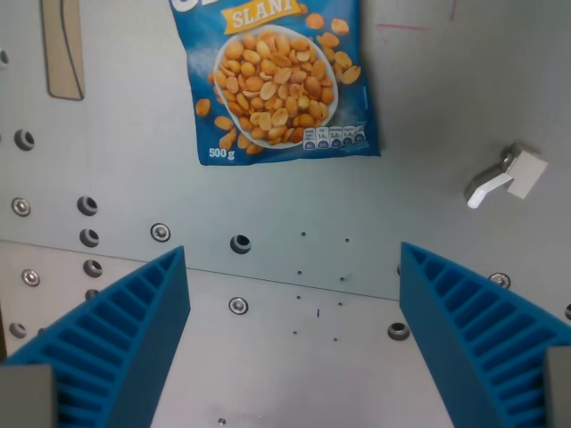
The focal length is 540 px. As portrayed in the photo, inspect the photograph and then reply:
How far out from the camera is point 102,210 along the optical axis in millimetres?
576

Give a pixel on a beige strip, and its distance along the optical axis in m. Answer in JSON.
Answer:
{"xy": [62, 48], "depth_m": 0.506}

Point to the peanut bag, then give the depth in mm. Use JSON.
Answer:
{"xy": [277, 76], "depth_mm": 440}

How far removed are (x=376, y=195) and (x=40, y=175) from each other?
349 mm

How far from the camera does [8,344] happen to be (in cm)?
68.0

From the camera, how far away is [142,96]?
20.21 inches

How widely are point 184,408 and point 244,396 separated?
0.275 ft

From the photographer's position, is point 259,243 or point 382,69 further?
point 259,243

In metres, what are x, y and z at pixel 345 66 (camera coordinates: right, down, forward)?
(0.046, -0.123, 0.431)

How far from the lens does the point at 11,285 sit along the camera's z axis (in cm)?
63.8

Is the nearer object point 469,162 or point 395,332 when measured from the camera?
point 469,162

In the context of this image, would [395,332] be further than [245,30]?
Yes

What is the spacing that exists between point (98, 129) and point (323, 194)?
23.1cm

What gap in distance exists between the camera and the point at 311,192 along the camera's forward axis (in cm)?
52.7

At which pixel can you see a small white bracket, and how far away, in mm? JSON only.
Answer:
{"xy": [507, 175], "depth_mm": 458}

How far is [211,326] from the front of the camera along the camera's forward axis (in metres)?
0.623

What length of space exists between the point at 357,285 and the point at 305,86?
0.225 m

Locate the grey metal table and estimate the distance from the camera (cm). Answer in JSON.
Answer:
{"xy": [419, 98], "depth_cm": 46.7}

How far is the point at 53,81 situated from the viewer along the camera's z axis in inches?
20.55

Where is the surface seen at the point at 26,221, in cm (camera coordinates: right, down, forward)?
(-28.8, 0.2, 59.7)

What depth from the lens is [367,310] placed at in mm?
578
